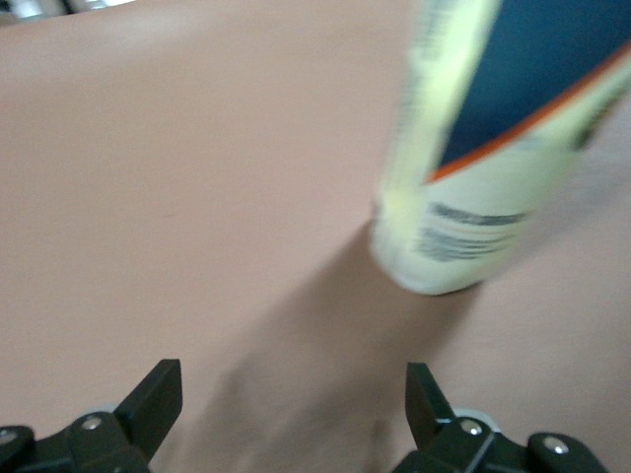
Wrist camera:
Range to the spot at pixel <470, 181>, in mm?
141 millimeters

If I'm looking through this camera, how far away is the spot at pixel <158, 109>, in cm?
28.3 centimeters

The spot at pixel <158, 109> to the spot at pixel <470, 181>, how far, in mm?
239 millimeters

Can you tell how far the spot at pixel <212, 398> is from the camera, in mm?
171 millimeters

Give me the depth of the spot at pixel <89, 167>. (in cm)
24.7 centimeters

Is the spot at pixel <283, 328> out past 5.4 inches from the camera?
yes

